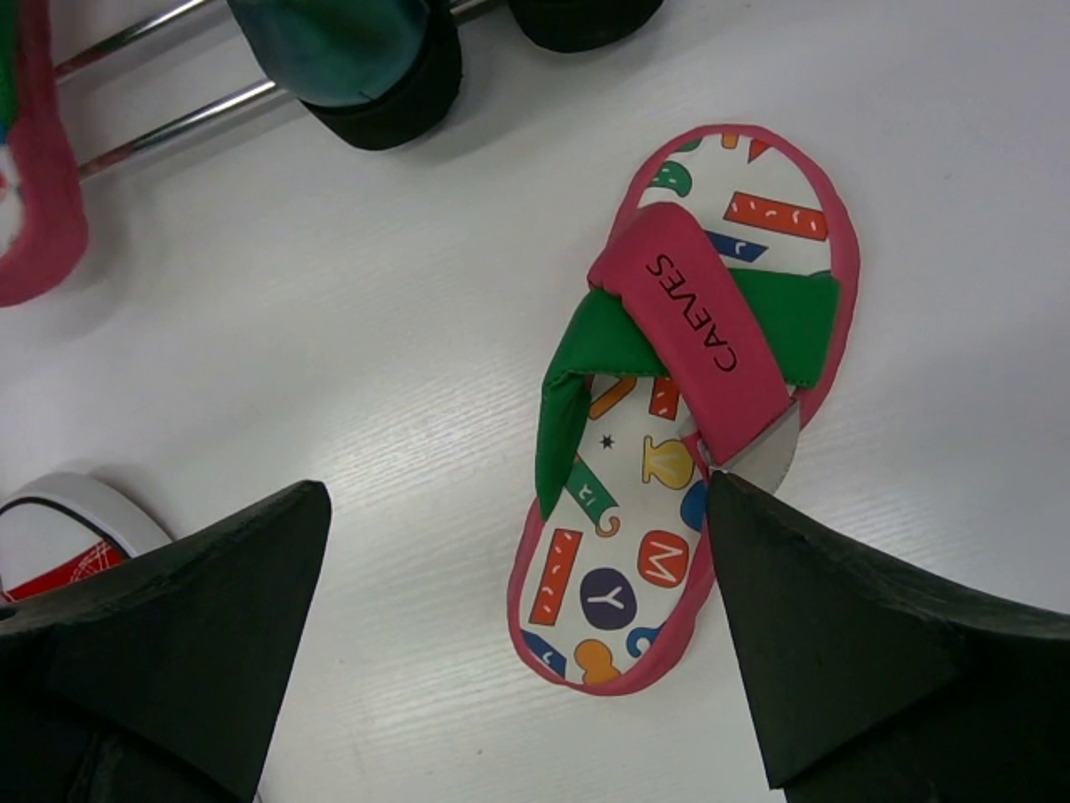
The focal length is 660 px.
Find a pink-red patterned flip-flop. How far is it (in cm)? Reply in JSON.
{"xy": [699, 350], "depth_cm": 22.5}
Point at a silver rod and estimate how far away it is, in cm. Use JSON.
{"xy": [154, 24], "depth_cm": 35.9}
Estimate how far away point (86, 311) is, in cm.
37.7
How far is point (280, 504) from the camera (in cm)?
12.4
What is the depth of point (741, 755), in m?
0.306
